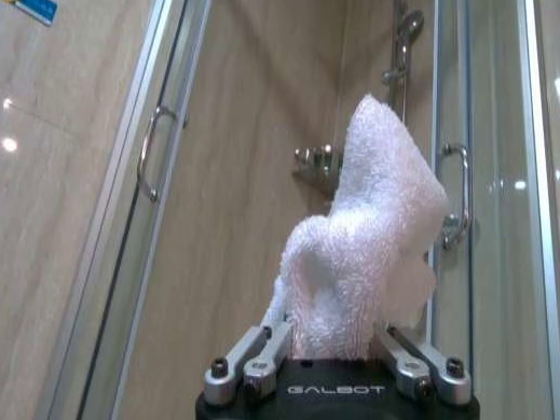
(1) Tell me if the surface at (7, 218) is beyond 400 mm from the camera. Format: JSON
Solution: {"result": true}
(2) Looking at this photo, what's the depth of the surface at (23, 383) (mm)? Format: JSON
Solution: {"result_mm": 806}
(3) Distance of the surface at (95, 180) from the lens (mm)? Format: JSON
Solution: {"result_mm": 927}
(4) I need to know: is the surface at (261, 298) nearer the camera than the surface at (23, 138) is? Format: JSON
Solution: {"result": false}
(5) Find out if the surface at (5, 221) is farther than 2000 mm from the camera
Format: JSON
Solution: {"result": false}
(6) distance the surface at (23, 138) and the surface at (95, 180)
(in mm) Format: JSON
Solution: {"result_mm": 163}
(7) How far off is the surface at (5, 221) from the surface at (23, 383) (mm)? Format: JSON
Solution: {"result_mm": 273}
